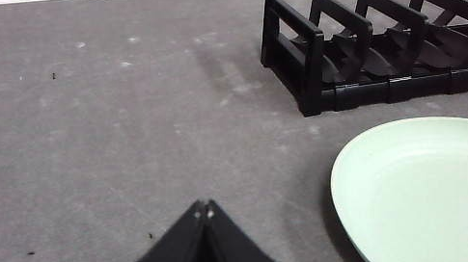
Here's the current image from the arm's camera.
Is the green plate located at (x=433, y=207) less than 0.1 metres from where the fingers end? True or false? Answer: false
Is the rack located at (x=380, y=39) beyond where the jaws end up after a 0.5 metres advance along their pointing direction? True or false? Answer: false
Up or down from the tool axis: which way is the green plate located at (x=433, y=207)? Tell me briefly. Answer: Move the gripper down.
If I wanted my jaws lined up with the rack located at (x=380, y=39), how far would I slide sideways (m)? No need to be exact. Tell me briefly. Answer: 0.19 metres right.
